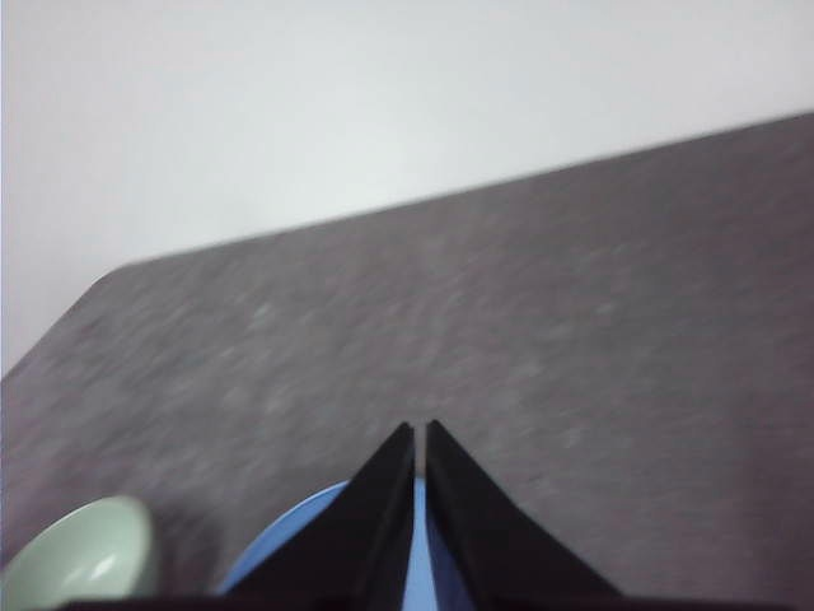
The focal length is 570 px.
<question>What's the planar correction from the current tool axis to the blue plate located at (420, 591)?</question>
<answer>0.1 centimetres right; 22.8 centimetres down</answer>
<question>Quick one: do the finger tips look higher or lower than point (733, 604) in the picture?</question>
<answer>higher</answer>
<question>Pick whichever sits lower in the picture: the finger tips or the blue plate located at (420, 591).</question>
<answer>the blue plate located at (420, 591)</answer>
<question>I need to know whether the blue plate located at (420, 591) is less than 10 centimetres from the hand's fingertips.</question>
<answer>no</answer>
